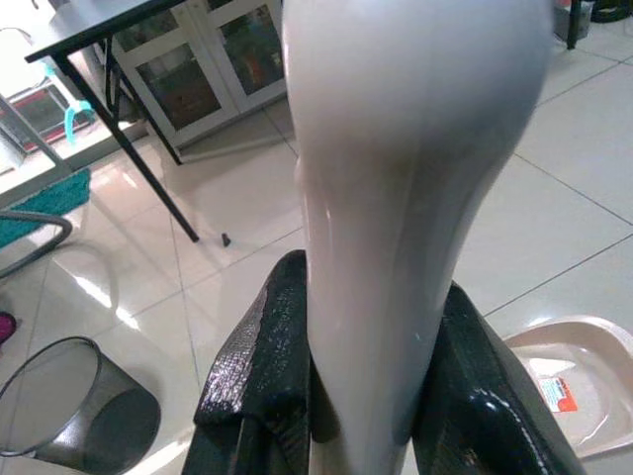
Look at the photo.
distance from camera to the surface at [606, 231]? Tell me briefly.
About 920 mm.
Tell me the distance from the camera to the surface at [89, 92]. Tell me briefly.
987 mm.
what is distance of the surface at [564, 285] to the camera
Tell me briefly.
870 mm.
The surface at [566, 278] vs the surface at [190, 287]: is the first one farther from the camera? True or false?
false
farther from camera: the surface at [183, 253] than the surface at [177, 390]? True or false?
true
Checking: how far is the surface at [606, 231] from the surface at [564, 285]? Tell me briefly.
About 181 mm.
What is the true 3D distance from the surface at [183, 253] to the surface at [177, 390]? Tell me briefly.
About 483 mm, straight-line.
